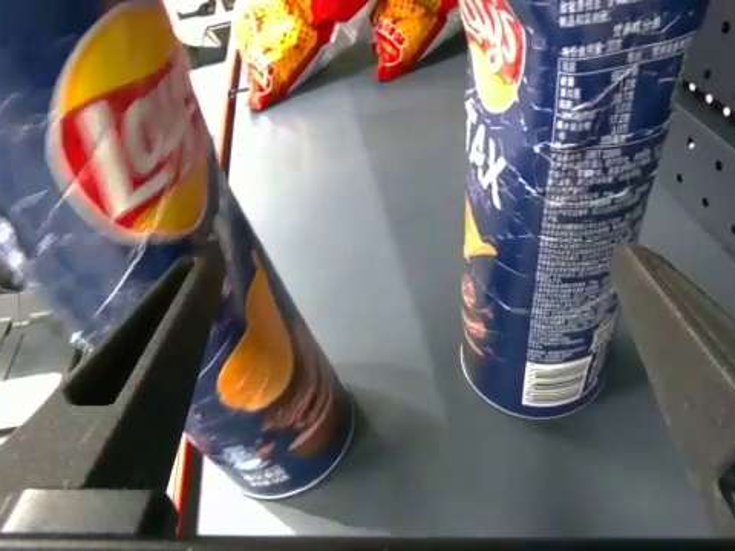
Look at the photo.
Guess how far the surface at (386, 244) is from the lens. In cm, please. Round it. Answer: 32 cm
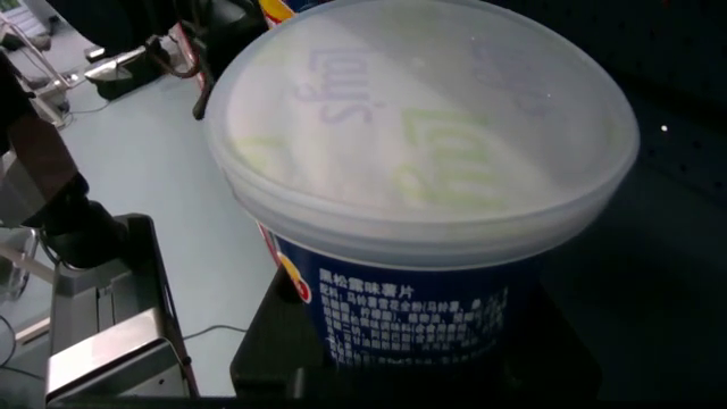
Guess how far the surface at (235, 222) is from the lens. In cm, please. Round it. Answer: 170 cm
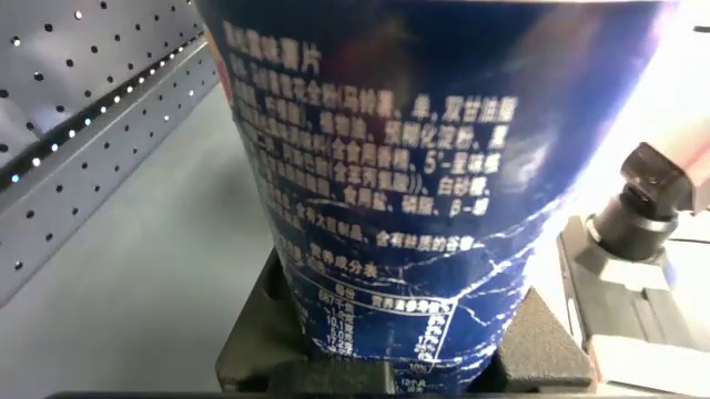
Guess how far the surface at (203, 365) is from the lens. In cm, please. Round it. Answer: 22 cm
